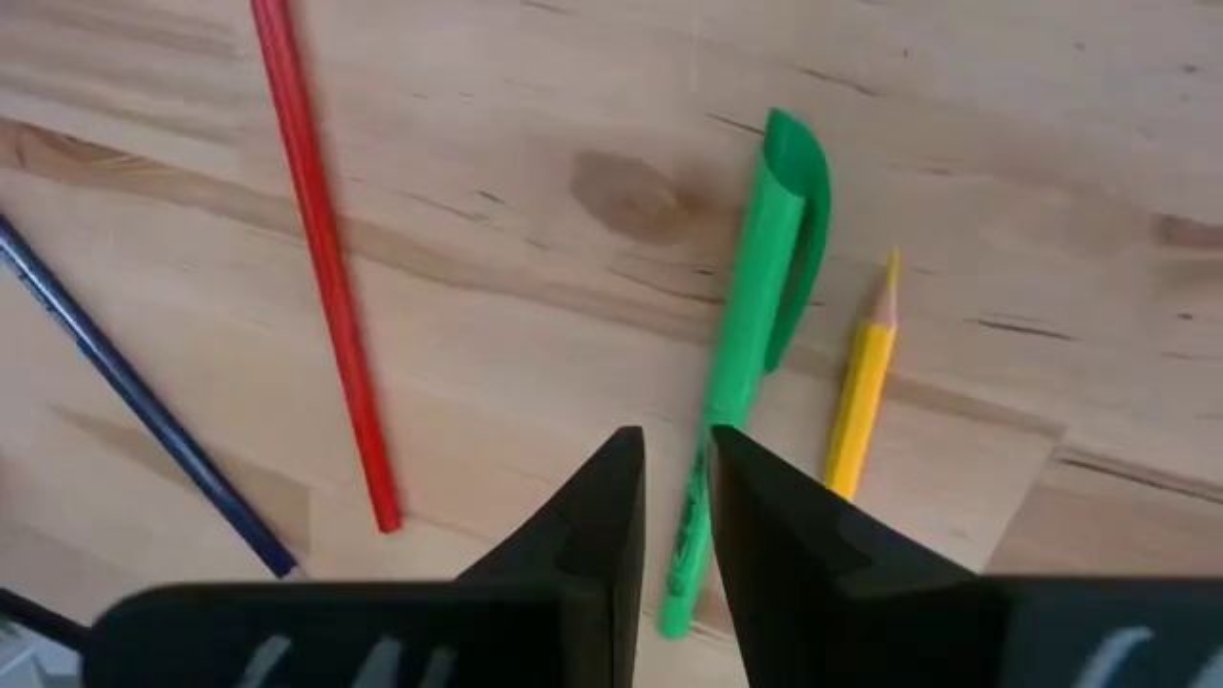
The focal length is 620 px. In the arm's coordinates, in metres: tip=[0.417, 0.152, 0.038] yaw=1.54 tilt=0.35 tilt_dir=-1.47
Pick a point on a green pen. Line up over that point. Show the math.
Green pen: at (736, 325)
Going straight down, the gripper lands at: (721, 377)
Gap right in the image ≈ 0.003 m
Gap up in the image ≈ 0.012 m
Image right, in the arm's axes = (cos(yaw), sin(yaw)) = (cos(1.54), sin(1.54)) = (0.031, 1.000)
Image up, in the arm's axes = (-sin(yaw), cos(yaw)) = (-1.000, 0.031)
Move = gap right · image right + gap up · image up = 0.003 · (0.031, 1.000) + 0.012 · (-1.000, 0.031) = (-0.012, 0.003) m
Target = tip + move = (0.417, 0.152) + (-0.012, 0.003) = (0.405, 0.155) m
Length of the move = √((-0.012)² + 0.003²) = 0.012 m
Lined up before moving (within 0.02 m)? 0.012 < 0.02, so yes
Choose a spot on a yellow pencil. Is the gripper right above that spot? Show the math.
Yellow pencil: at (860, 404)
Going straight down, the gripper lands at: (721, 377)
Gap right in the image ≈ 0.030 m
Gap up in the image ≈ -0.005 m
Image right, in the arm's axes = (cos(yaw), sin(yaw)) = (cos(1.54), sin(1.54)) = (0.031, 1.000)
Image up, in the arm's axes = (-sin(yaw), cos(yaw)) = (-1.000, 0.031)
Move = gap right · image right + gap up · image up = 0.030 · (0.031, 1.000) + (-0.005) · (-1.000, 0.031) = (0.006, 0.030) m
Target = tip + move = (0.417, 0.152) + (0.006, 0.030) = (0.423, 0.182) m
Length of the move = √(0.006² + 0.030²) = 0.031 m
Lined up (within 0.02 m)? 0.031 ≥ 0.02, so no
